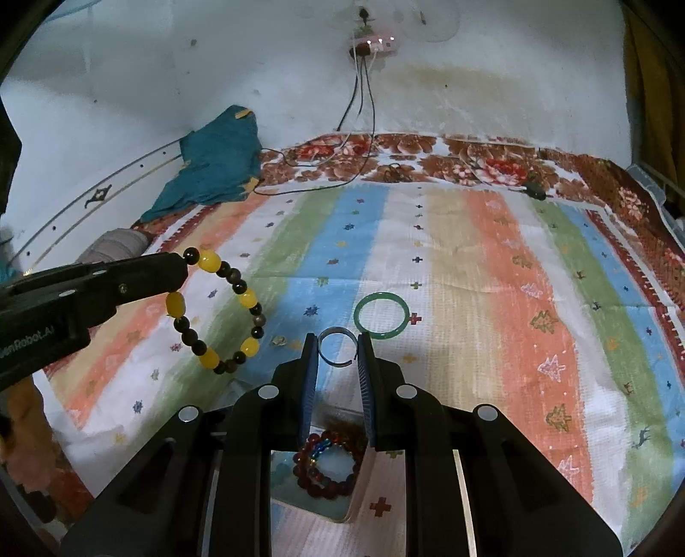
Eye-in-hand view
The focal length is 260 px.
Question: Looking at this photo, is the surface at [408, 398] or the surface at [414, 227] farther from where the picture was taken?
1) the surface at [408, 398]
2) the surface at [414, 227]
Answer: 2) the surface at [414, 227]

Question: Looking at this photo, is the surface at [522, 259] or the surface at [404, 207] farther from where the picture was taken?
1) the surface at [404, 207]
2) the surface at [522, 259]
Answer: 1) the surface at [404, 207]

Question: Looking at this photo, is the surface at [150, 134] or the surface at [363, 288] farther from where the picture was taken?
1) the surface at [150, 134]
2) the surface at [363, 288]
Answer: 1) the surface at [150, 134]

